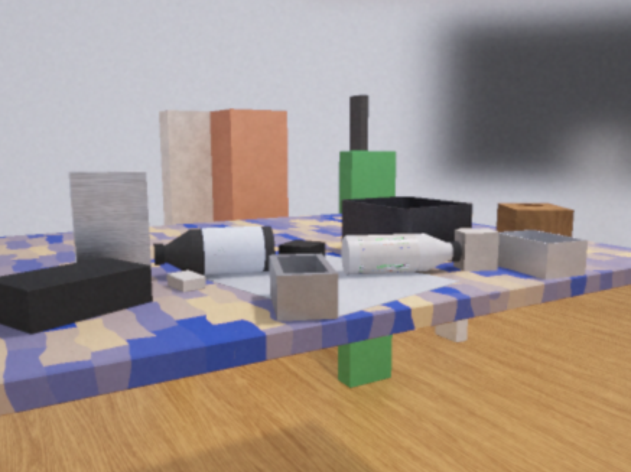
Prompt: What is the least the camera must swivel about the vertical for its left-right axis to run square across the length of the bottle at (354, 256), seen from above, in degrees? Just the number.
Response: 80

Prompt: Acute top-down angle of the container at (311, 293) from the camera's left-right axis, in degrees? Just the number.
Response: 82

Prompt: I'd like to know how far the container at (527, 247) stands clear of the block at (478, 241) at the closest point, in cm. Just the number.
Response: 1.3

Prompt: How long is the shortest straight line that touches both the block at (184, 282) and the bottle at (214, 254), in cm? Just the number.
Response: 0.9

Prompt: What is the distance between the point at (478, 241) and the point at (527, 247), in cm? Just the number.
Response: 6.8

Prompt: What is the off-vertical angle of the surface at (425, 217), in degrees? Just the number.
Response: 0

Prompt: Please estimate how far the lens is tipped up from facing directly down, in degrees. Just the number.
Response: 81

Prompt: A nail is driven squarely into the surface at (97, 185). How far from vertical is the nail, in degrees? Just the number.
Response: 90

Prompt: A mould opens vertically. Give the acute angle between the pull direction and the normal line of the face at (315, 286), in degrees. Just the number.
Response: 90

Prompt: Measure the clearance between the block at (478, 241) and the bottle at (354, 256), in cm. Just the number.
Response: 0.7

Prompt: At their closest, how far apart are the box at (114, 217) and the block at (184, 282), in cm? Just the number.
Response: 3.6

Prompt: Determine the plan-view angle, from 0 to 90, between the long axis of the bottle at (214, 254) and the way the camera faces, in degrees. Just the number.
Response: 74

